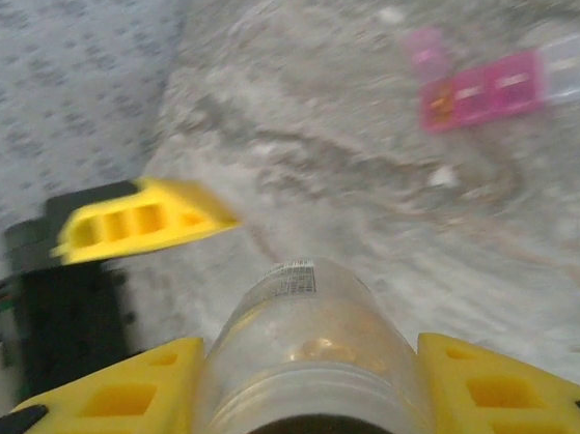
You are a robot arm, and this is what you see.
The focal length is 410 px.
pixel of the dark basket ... Can't see any dark basket.
